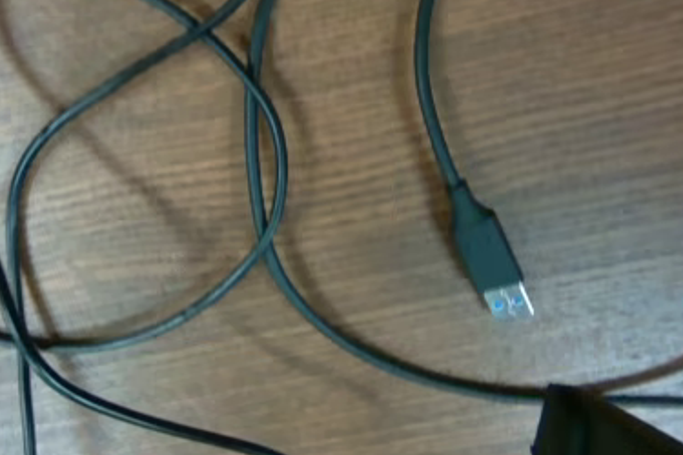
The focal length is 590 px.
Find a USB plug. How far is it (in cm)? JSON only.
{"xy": [485, 253], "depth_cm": 18.0}
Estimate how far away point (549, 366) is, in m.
0.195
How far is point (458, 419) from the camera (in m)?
0.199
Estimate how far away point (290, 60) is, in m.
0.173
